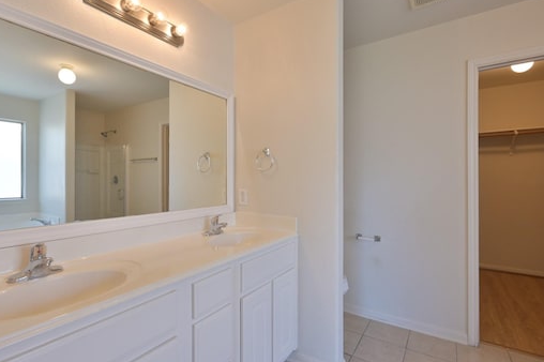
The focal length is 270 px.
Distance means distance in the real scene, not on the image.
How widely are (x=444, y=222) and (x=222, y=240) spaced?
173 cm

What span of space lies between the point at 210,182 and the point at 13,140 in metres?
1.13

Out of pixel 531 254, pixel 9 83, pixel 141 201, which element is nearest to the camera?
pixel 9 83

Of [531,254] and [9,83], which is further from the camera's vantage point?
[531,254]

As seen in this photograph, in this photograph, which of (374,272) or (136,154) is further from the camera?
(374,272)

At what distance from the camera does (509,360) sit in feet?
6.21

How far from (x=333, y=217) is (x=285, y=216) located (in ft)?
1.15

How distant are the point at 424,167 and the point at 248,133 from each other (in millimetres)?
1454

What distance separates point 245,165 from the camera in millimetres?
2096

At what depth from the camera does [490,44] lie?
2.03 metres

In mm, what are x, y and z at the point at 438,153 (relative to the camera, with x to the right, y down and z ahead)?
(1314, -218, 2188)

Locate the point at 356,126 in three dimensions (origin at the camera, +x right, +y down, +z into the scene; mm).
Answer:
(769, -502, 2516)

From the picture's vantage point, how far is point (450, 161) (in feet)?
7.05

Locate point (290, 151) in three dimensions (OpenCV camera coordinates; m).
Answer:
(0.12, -0.21, 1.88)

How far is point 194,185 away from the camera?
188 cm

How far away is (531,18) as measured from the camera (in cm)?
191

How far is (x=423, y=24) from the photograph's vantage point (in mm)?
2171

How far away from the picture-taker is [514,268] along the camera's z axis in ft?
11.8

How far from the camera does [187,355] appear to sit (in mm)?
1071

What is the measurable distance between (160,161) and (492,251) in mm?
4322

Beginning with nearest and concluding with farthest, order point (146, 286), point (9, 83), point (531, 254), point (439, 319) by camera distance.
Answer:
point (146, 286), point (9, 83), point (439, 319), point (531, 254)

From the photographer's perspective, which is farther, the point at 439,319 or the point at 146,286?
the point at 439,319

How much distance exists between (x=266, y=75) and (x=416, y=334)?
7.74 feet
